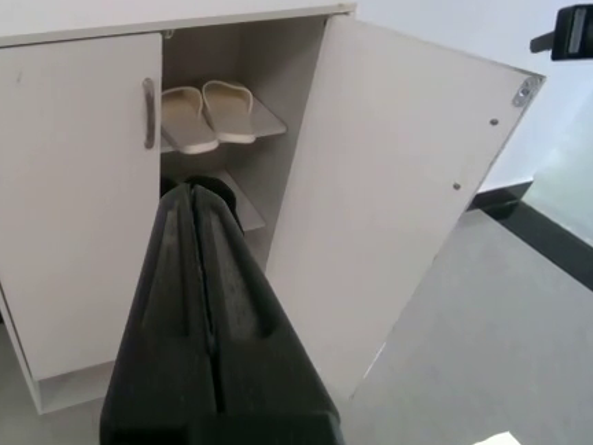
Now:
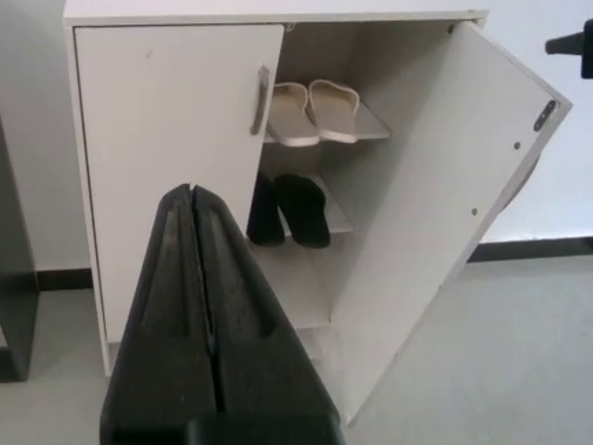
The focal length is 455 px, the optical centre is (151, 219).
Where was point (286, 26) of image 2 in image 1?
[164, 34]
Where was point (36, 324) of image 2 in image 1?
out of view
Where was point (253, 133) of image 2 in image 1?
[148, 147]
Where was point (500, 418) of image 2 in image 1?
[420, 378]
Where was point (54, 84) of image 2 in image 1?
out of view
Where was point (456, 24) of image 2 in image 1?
[329, 17]
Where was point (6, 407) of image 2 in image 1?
out of view
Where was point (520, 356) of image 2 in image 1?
[430, 316]
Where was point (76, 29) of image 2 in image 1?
out of view
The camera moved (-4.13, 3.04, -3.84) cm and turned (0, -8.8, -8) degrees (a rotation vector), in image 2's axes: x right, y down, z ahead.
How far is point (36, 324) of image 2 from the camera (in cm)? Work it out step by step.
Match in image 1: out of view, so can't triangulate
Depth ≈ 111.7 cm
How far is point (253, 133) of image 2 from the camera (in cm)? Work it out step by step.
Match in image 1: (148, 147)
Lens distortion: small
With the camera's turn undone = (148, 147) rotated by (0, 8.8, 8) degrees = (228, 151)
Shift in x = 228 − 253 = -25 px
Pixels from centre = 228 − 151 = 77 px
Depth = (focal length × move right − pixels from centre × move ahead) / shift = (455 × (-4.13) − 77 × (-3.84)) / (-25) = (-1879.15 − (-295.68)) / (-25) = -1583.47 / (-25) = 63.3 cm
